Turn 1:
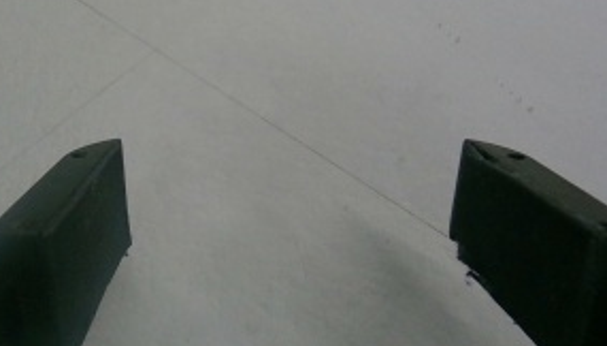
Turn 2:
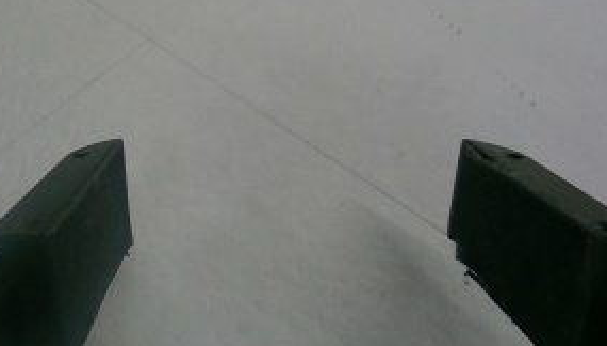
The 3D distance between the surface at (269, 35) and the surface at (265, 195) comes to 6.3 centimeters.
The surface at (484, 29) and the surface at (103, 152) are 14.1 centimeters apart.
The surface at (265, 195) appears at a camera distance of 13.0 centimeters.
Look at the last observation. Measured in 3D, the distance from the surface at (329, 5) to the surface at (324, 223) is 8.7 centimeters.
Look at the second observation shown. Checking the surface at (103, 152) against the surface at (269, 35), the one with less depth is the surface at (103, 152).
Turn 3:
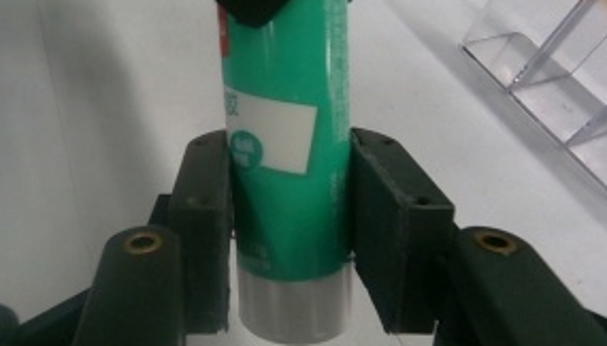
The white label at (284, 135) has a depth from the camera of 8.4 centimeters.
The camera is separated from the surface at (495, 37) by 26.9 centimeters.
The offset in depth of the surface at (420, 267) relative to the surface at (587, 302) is -12.4 centimeters.
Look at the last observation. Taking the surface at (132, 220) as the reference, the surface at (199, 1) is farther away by 8.6 centimeters.
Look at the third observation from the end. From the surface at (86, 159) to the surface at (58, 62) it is 9.5 centimeters.
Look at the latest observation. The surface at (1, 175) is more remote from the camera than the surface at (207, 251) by 8.8 centimeters.
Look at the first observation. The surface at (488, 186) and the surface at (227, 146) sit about 7.9 centimeters from each other.
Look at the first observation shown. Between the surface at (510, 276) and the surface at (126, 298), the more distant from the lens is the surface at (126, 298).
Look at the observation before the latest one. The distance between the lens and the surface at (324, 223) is 12.8 centimeters.
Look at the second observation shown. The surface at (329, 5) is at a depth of 17.1 centimeters.
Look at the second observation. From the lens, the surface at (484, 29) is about 17.0 centimeters away.
